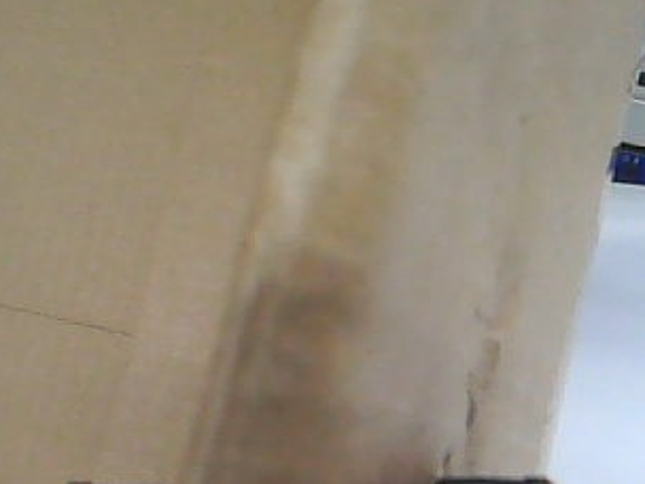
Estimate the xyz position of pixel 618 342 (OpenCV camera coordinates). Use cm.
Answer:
(14.3, 4.9, 51.0)

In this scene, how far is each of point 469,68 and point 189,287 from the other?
10.54 inches

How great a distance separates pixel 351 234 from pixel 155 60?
28.5 cm

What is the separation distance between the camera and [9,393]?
13.42 inches

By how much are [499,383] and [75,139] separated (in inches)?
9.82

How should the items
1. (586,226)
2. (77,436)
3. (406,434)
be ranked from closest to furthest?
(406,434), (586,226), (77,436)

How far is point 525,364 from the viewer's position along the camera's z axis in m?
0.162

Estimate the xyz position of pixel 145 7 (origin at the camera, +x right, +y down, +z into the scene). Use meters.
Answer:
(-0.061, -0.080, 0.357)

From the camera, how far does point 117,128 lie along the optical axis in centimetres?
35.1

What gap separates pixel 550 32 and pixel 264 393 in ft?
0.246

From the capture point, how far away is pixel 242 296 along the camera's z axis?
73mm

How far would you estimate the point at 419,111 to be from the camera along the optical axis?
8.6 centimetres

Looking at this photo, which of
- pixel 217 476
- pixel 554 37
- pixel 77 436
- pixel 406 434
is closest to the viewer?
pixel 217 476

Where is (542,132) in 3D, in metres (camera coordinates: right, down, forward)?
(0.028, -0.014, 0.134)

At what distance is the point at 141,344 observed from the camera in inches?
14.78

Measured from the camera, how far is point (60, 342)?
34.0cm

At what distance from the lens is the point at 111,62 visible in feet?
1.171

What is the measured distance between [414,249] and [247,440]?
2.7 centimetres

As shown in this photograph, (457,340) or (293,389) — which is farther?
(457,340)

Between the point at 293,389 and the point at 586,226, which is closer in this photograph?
the point at 293,389

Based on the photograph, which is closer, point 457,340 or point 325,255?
point 325,255

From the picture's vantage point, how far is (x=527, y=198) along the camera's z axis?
132 mm

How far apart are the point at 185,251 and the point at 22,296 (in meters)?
0.058
